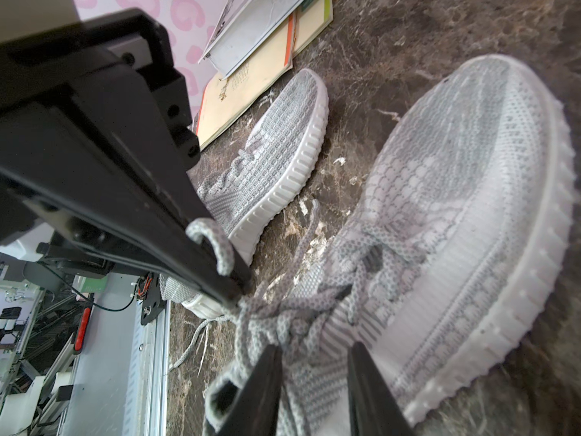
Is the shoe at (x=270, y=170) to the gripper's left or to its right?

Left

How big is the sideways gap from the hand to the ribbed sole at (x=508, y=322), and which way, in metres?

Right 0.075 metres

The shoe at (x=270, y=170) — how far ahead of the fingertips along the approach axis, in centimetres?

Approximately 15.5 centimetres

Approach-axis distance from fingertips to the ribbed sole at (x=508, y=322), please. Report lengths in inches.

Approximately 0.3 inches

